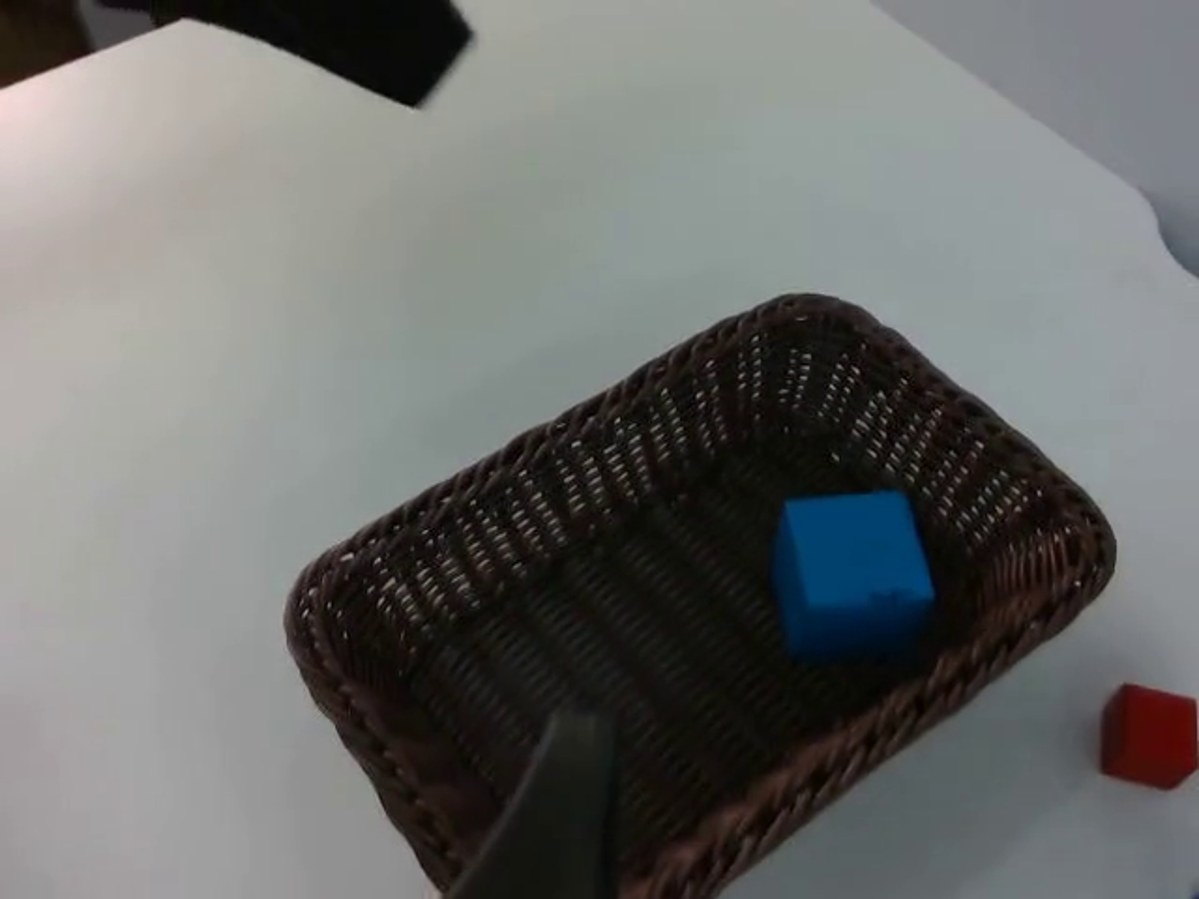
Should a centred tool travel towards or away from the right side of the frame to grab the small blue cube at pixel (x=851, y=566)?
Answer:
Towards
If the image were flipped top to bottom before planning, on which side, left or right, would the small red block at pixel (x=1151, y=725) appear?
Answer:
Right
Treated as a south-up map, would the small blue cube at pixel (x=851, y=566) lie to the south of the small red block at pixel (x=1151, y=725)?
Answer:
Yes
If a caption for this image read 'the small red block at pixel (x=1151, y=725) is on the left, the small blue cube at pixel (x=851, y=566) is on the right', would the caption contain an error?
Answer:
Yes
